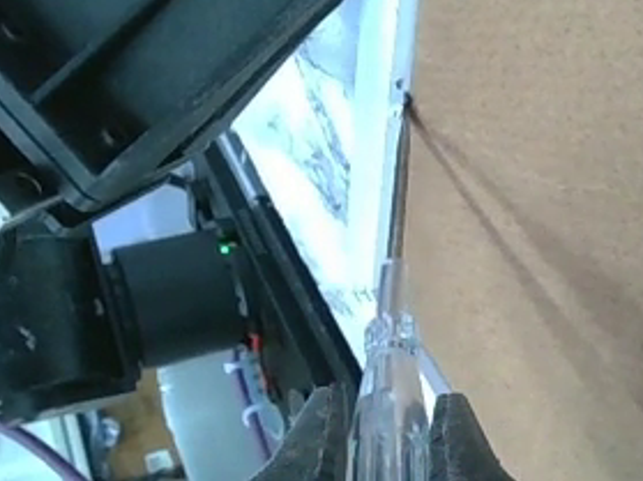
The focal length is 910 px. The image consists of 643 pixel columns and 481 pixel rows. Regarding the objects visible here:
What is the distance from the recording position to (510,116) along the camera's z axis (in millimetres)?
170

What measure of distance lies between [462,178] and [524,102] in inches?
1.39

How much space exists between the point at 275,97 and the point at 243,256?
0.095 meters

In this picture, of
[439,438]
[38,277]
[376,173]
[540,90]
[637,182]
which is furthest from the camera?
[38,277]

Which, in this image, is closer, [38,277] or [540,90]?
[540,90]

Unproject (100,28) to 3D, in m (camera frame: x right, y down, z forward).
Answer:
(-0.046, -0.045, 0.202)

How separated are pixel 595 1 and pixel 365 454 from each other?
0.253ft

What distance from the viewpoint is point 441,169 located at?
20.5 centimetres

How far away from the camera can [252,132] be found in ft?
1.376

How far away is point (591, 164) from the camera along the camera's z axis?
149mm

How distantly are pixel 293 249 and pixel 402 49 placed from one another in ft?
0.773

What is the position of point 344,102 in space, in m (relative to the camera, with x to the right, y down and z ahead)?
(0.008, -0.045, 0.301)

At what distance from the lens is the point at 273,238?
438 millimetres

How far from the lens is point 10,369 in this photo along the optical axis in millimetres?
395

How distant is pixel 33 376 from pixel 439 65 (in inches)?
10.53

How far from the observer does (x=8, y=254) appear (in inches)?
16.05

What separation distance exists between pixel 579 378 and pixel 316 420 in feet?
0.218

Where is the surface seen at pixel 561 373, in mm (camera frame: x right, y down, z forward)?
(48, 27, 176)

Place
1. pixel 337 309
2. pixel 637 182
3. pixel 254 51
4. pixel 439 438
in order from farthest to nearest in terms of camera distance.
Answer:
pixel 337 309 → pixel 254 51 → pixel 637 182 → pixel 439 438

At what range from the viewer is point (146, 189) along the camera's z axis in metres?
0.219

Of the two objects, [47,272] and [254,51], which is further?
[47,272]

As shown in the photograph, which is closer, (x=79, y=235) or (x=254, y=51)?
(x=254, y=51)

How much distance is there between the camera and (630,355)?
0.492 feet
